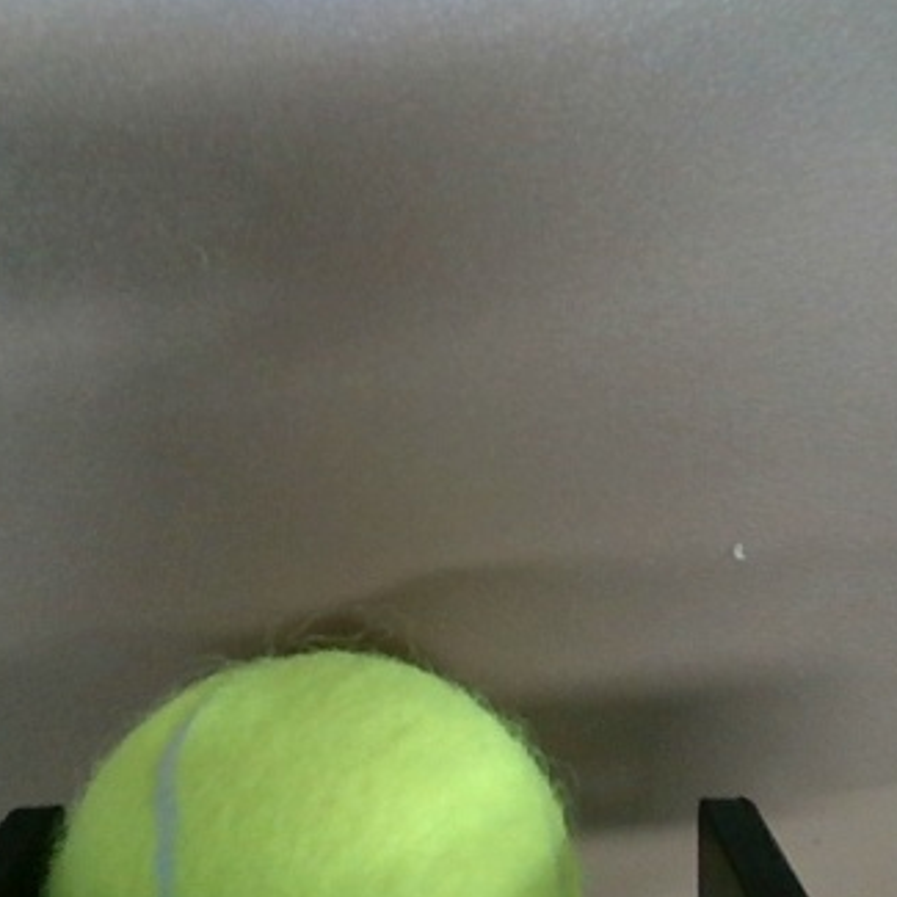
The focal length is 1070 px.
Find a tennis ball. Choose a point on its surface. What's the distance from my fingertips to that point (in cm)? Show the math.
Where the fingertips would meet: at (385, 826), depth ≈ 16.4 cm
Tennis ball: at (313, 890), depth ≈ 11.1 cm
Ahead = object depth - fingertip depth = 11.1 - 16.4 = -5.3 cm
Right of the fingertips ≈ -0.4 cm
Down from the fingertips ≈ -1.3 cm
Total distance = √(ahead² + right² + down²) = √((-5.3)² + (-0.4)² + (-1.3)²) = 5.5 cm
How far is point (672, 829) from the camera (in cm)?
17.2
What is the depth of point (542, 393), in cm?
14.4
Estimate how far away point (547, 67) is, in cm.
12.8
